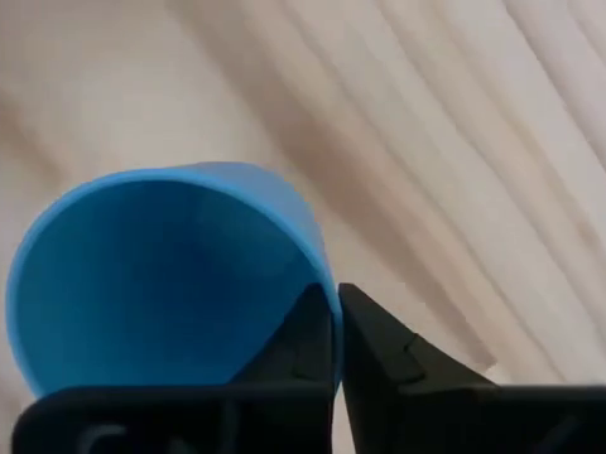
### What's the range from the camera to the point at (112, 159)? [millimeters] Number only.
239

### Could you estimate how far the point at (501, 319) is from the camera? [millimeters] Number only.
254

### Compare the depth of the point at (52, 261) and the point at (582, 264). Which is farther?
point at (582, 264)

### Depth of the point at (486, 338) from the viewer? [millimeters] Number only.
257

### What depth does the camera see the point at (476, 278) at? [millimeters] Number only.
249

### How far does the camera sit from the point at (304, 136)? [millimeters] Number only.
234

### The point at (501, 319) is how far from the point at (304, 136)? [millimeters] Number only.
166

